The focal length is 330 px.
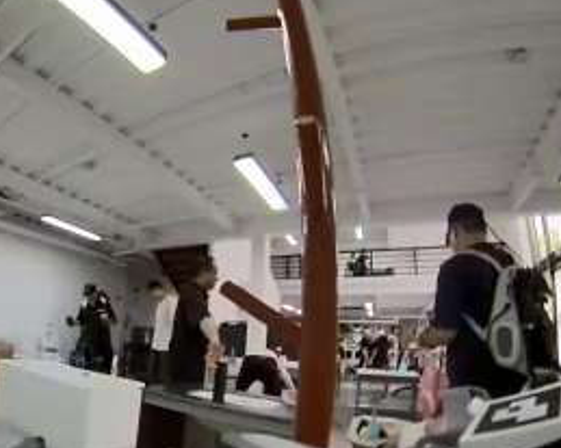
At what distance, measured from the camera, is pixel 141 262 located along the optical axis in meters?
4.738

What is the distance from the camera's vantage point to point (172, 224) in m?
4.908

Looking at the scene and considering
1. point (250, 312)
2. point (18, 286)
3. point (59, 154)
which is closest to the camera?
point (250, 312)

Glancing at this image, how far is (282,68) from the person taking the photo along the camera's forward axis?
2.370 metres

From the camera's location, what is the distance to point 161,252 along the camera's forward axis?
4752 mm

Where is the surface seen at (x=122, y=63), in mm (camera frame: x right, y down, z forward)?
(-1011, -1192, 2079)

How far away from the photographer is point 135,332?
4.241 meters

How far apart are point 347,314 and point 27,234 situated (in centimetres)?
539.6

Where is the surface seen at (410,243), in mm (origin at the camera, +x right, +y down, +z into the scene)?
(2193, 283, 5881)

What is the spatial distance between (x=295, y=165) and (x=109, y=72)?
6.909 feet

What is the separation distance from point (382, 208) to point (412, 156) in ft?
3.635

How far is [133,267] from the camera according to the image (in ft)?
15.462

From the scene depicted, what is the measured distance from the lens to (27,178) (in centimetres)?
318.2

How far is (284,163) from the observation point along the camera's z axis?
3627 millimetres

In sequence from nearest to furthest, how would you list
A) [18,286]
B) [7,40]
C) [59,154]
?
[7,40] → [59,154] → [18,286]

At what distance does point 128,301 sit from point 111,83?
11.202ft

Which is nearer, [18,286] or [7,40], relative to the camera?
[7,40]

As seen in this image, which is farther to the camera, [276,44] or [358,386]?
[358,386]

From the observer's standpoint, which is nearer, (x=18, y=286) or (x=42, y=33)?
(x=42, y=33)

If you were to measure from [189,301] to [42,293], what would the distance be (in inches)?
153.27

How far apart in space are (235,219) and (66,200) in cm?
247.0

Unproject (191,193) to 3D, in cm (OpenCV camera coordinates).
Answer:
(-104.8, -39.0, 396.0)

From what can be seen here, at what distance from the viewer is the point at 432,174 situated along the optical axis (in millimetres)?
3881
